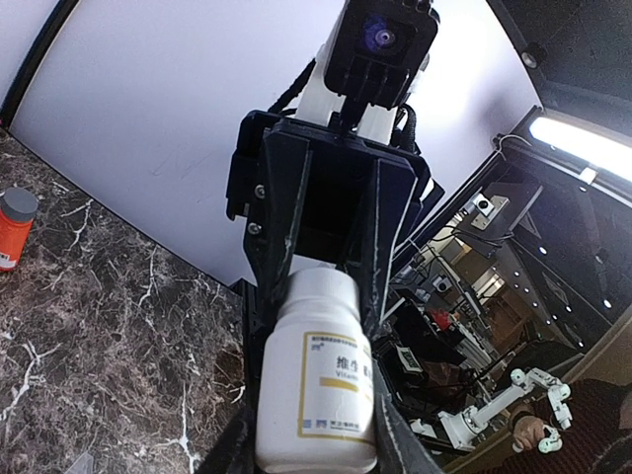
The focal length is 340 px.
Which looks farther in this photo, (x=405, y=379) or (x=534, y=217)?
(x=534, y=217)

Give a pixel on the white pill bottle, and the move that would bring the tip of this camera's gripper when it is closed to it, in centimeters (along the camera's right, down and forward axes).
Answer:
[316, 387], offset (0.0, -1.7, -1.4)

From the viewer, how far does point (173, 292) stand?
0.609 metres

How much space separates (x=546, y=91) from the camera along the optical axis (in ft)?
7.218

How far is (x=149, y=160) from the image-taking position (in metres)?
0.673

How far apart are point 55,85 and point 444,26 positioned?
34.51 inches

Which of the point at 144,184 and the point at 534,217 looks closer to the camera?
the point at 144,184

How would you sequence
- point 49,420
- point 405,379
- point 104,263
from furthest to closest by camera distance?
point 405,379 → point 104,263 → point 49,420

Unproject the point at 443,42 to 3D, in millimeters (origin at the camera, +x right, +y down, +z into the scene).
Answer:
(308, -443, 638)

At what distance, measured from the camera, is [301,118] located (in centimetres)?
16.7

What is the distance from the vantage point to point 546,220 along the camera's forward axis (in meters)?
4.106

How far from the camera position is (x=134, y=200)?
70.7 centimetres

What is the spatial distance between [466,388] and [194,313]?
3.851m

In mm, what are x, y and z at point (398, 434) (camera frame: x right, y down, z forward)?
(22, 47, 71)

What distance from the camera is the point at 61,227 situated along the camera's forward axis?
48.4cm

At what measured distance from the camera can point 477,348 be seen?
3.827m

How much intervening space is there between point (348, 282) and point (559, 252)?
5.620 meters

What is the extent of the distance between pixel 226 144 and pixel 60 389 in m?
0.558
